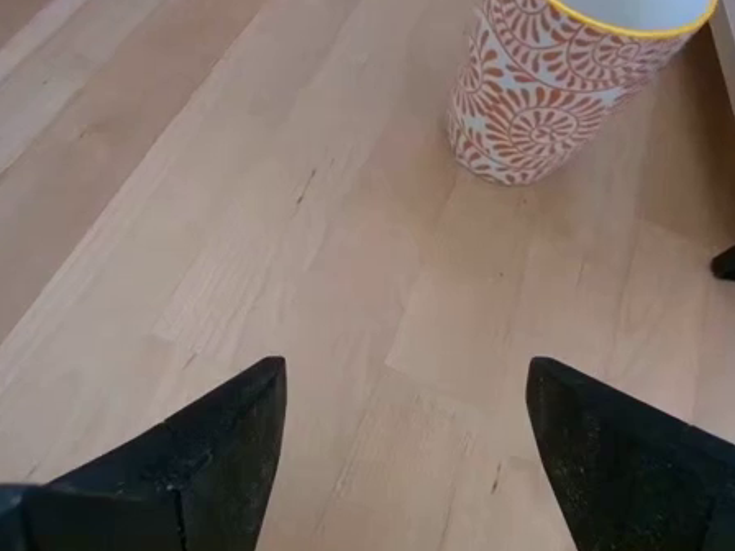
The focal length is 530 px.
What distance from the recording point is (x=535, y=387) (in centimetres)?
10.3

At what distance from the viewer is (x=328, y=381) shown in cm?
21.8

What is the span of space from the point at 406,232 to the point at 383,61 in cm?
11.2

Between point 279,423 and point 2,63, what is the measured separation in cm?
26.0

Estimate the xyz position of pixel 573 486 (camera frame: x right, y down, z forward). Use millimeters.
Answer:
(34, 35, 87)

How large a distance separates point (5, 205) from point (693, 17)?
284 millimetres

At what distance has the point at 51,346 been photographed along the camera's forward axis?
202 millimetres

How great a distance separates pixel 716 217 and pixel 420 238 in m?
0.17

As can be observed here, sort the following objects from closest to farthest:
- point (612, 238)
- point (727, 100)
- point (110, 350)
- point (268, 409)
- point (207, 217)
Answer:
point (268, 409), point (110, 350), point (207, 217), point (612, 238), point (727, 100)

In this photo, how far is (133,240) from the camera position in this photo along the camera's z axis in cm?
22.8

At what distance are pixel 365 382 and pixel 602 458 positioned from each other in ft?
0.48

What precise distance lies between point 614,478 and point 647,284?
221 mm

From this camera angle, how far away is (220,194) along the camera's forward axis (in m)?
0.25

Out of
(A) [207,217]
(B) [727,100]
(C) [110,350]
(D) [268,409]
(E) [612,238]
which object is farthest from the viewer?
(B) [727,100]

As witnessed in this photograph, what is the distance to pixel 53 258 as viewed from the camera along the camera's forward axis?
0.713 feet

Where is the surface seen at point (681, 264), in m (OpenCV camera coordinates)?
(0.163, -0.005, 0.279)

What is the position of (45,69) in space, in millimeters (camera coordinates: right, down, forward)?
(-159, -101, 257)

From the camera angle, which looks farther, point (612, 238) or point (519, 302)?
point (612, 238)

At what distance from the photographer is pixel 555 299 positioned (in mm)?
256

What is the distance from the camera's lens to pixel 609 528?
0.08 meters

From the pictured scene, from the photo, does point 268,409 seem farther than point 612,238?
No

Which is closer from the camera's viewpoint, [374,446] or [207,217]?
[374,446]

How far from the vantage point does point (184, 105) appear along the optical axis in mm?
264
